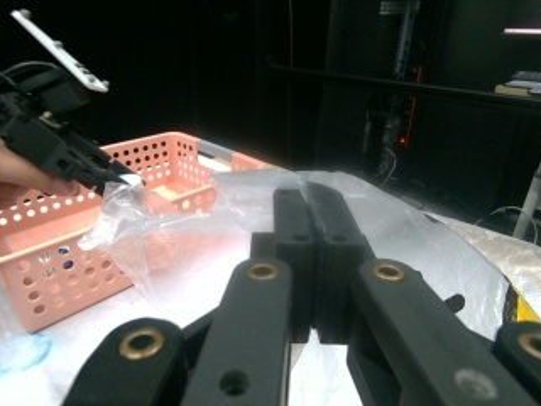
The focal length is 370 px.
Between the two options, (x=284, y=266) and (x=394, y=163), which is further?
(x=394, y=163)

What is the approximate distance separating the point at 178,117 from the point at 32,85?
1.200 metres

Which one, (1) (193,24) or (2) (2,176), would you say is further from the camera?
(1) (193,24)

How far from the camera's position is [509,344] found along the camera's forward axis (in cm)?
5.6

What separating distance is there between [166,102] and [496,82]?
1.422 metres

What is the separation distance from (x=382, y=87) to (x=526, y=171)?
2.596ft

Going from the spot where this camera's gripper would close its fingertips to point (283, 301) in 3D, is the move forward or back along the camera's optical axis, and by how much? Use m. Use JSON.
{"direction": "back", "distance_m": 0.048}

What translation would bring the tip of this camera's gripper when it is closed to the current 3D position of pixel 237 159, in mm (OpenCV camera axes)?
(-52, -64, 358)

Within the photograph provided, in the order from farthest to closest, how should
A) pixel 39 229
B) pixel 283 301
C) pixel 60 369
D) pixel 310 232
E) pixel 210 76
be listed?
1. pixel 210 76
2. pixel 39 229
3. pixel 60 369
4. pixel 310 232
5. pixel 283 301

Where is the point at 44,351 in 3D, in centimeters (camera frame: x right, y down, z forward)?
(-18.0, 11.8, 29.3)

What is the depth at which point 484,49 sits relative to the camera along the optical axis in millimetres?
1619

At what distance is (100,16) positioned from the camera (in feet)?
3.627

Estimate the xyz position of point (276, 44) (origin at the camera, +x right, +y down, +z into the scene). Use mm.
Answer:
(24, -612, 1420)

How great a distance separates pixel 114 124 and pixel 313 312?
51.66 inches

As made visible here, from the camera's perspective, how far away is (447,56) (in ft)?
5.782

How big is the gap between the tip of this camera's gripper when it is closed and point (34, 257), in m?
0.258

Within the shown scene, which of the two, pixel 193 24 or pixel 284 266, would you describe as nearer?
pixel 284 266

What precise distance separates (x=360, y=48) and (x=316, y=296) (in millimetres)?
1615

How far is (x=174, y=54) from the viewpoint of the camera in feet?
4.455

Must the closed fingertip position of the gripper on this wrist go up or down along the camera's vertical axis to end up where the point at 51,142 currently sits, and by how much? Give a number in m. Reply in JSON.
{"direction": "up", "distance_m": 0.057}

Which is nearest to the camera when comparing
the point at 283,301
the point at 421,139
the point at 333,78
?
the point at 283,301

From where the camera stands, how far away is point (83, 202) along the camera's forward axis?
49.7 centimetres

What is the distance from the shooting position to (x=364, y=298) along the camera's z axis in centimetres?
6.9

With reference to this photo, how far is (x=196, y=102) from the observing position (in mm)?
1510

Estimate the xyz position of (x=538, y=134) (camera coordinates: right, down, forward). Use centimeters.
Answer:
(102.1, -26.1, 137.8)

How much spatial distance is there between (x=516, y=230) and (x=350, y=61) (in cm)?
96.0

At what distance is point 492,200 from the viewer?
159.4cm
